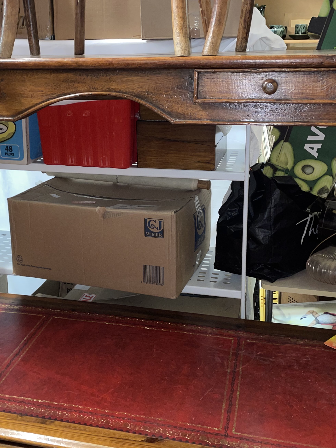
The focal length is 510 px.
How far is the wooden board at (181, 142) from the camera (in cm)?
164.0
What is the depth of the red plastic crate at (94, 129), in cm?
171.6
